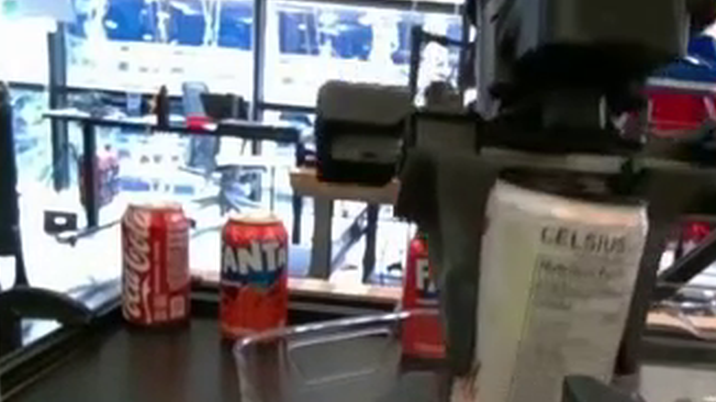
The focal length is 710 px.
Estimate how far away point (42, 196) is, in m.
4.477
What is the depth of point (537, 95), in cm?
26.0
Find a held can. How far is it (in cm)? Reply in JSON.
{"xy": [550, 359], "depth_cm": 24.4}
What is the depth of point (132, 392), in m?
0.589
